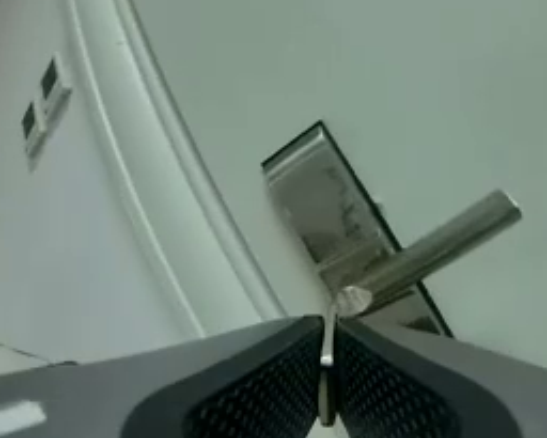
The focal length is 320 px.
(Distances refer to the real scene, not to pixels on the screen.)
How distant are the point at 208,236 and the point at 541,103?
0.317 m

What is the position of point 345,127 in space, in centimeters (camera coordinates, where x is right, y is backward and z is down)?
(5.6, -24.5, -7.3)

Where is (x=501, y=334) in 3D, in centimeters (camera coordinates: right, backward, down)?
(17.4, -21.2, 9.8)

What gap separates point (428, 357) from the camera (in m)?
0.073

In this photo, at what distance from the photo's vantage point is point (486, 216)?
15.1cm

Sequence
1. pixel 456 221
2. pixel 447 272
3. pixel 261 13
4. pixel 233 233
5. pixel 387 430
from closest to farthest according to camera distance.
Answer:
pixel 387 430, pixel 456 221, pixel 447 272, pixel 261 13, pixel 233 233

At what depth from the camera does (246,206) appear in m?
0.306

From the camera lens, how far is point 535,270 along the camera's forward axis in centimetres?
19.1

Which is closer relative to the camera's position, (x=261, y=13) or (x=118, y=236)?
(x=261, y=13)

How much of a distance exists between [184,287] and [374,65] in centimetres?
28.2

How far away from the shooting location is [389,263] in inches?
7.40

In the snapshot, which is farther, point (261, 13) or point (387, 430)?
point (261, 13)

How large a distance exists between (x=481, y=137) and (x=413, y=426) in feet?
0.669

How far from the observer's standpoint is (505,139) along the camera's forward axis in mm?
186

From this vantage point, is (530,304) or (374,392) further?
(530,304)

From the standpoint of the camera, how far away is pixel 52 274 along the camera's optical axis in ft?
1.867

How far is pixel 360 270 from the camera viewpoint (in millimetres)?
250

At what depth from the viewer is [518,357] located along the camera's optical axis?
20.8 cm

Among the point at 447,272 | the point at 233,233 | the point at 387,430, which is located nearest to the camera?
the point at 387,430

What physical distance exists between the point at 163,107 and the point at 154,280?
8.11 inches

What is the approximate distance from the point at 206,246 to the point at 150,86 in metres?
0.192

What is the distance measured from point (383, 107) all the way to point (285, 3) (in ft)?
0.441

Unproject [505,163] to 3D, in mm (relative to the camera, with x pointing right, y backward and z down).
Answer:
(163, -189, -36)
